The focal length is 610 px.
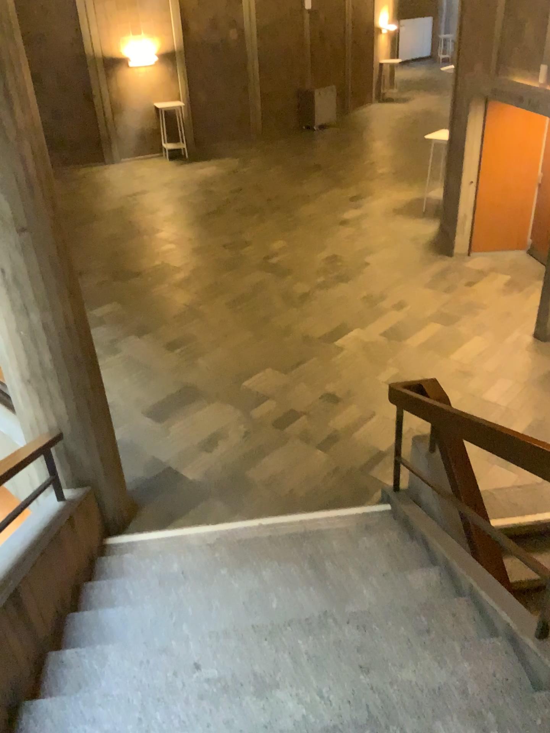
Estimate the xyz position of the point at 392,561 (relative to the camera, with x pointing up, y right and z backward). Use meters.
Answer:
(-1.11, 0.65, -3.35)

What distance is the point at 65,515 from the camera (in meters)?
3.29

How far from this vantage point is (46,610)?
2783 mm

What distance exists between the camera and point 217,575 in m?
3.41

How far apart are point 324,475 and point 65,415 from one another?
2.03 meters

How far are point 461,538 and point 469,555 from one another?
0.79 ft

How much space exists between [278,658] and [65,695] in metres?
0.85

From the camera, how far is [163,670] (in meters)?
2.51

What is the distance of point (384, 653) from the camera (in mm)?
2504

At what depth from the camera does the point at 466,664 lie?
236cm

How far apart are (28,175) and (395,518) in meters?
2.95

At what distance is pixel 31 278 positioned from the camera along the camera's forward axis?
10.5ft

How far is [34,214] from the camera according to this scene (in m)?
3.05

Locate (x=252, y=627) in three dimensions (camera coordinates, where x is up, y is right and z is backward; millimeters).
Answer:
(-1231, -99, -2795)

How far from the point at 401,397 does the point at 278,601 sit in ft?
4.45

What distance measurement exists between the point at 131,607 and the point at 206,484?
1.64 metres

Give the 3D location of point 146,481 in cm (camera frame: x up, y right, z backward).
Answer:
(-96, -100, -478)

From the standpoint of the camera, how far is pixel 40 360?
3441 mm
